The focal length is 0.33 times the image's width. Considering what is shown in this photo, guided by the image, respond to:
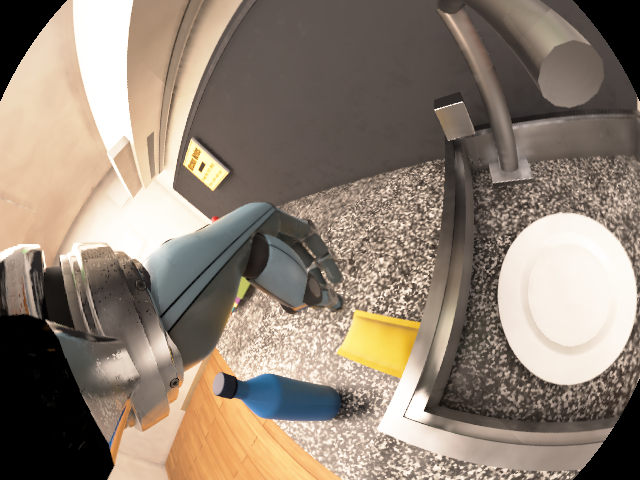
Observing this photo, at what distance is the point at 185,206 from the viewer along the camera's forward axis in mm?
2343

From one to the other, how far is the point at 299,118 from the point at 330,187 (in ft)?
1.01

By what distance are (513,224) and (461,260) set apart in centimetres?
17.5

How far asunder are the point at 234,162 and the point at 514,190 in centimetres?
106.9

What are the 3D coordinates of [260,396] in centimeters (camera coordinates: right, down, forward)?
(-7.4, 19.3, 20.2)

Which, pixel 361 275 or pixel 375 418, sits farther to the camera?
pixel 361 275

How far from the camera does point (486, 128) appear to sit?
0.965 ft

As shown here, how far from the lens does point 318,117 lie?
1.801ft

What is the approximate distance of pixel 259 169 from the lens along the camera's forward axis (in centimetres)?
89.7

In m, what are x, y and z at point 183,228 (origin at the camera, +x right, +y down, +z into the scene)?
(-1.766, -0.149, 2.322)

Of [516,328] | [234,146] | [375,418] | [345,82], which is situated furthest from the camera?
[234,146]

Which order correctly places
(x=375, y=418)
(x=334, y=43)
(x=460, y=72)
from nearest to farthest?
(x=375, y=418) < (x=460, y=72) < (x=334, y=43)

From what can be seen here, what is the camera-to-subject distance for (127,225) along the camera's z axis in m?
1.80

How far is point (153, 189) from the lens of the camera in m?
2.04

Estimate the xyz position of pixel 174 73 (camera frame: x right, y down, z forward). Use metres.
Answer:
(-0.639, -0.731, 0.554)

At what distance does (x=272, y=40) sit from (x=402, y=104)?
378 millimetres

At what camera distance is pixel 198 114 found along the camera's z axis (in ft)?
2.30

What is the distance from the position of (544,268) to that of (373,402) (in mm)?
334

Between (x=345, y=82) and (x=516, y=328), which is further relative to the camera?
(x=345, y=82)

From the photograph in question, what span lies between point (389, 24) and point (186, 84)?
0.92 m

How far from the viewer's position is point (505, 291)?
20.8 centimetres

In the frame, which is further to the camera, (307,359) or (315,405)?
(307,359)

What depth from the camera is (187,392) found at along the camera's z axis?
204.0 centimetres
